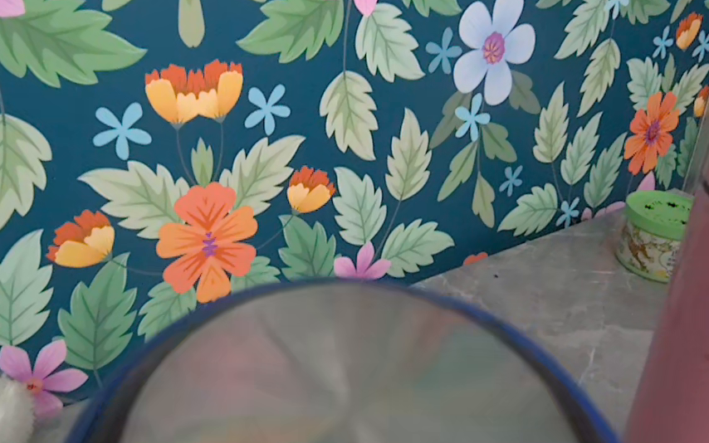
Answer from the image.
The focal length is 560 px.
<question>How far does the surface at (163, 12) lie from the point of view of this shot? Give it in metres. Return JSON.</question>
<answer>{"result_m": 0.314}</answer>
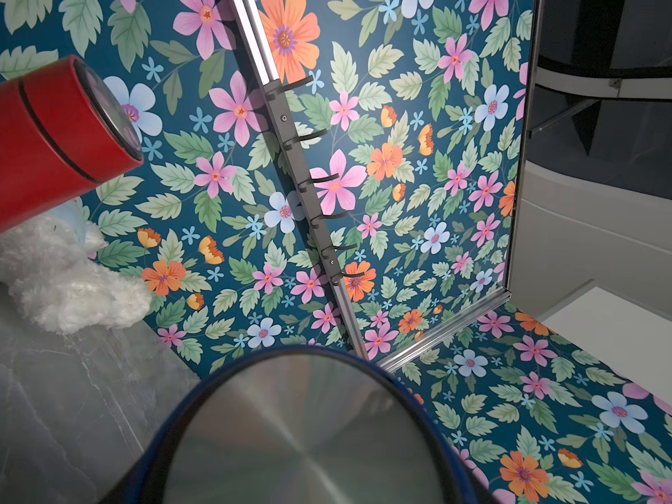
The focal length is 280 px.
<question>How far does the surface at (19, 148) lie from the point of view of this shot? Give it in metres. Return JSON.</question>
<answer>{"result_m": 0.136}</answer>
